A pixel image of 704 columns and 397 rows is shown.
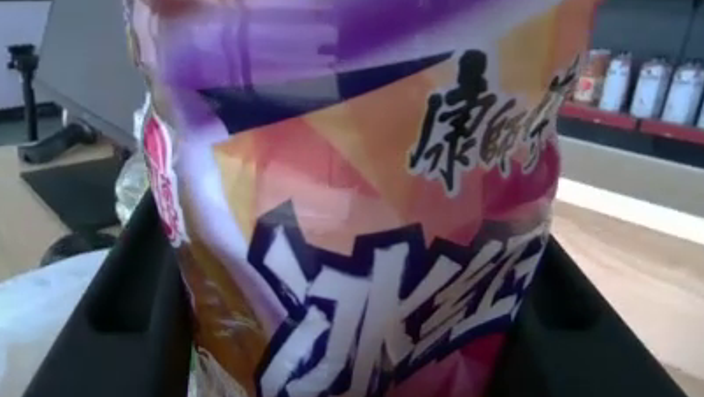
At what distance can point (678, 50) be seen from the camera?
1769 millimetres

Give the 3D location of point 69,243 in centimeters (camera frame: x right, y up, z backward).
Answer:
(-25.9, -4.2, -50.1)

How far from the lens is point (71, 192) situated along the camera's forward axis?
712 millimetres

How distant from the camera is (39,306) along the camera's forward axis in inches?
12.87

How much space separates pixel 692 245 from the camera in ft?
1.443

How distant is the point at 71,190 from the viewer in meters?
0.717

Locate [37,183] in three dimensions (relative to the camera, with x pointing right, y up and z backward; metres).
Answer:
(-0.421, 0.019, -0.725)

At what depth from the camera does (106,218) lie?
0.656 metres

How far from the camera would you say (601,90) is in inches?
69.38

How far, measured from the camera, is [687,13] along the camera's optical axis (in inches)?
68.04

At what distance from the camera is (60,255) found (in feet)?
1.598
